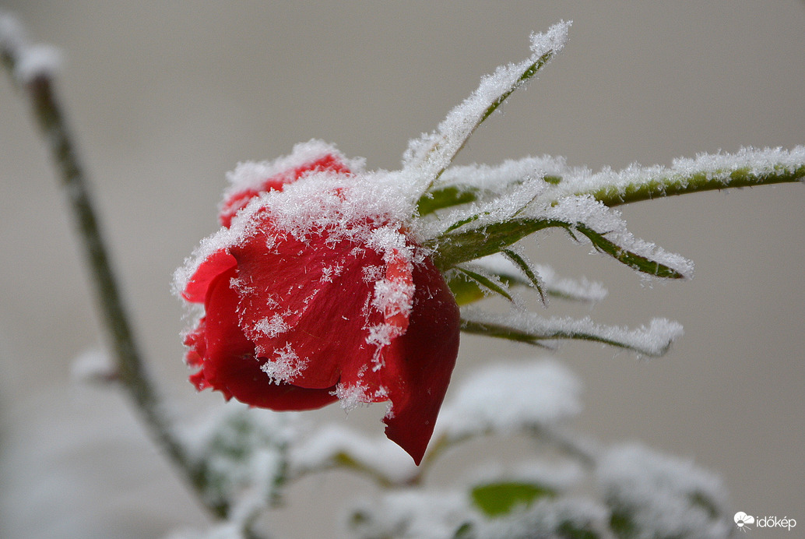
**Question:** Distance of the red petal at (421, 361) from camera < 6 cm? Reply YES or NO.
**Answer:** NO

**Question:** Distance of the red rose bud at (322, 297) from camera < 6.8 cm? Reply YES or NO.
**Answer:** NO

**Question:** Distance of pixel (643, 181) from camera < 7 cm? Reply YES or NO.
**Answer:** NO

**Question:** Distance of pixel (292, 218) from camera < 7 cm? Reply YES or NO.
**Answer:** NO

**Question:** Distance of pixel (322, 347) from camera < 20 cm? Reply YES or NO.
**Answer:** YES

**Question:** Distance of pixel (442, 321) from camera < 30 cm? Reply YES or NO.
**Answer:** YES

